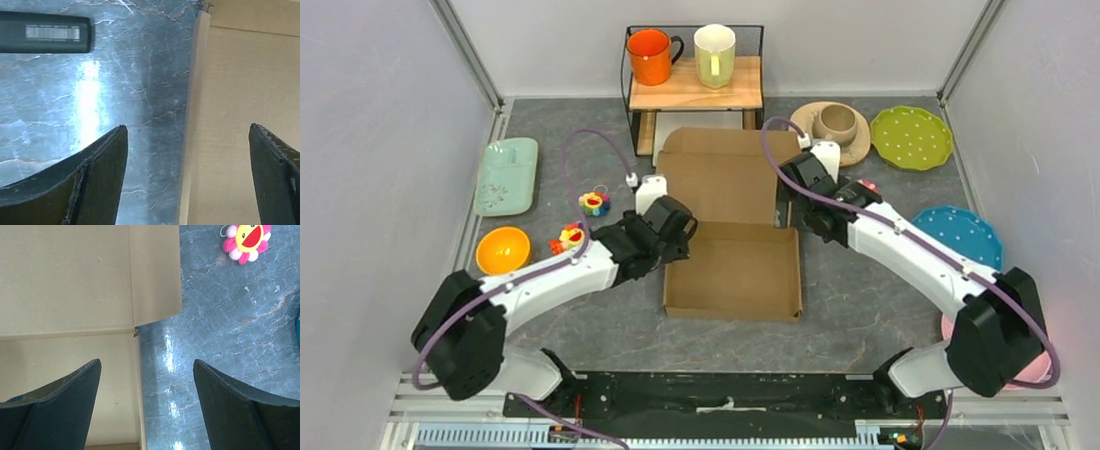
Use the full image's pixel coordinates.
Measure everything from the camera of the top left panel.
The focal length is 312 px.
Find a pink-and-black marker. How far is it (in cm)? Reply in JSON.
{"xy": [13, 29], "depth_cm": 19.6}
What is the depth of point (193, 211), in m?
0.236
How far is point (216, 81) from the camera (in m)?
0.227
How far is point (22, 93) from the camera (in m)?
0.215
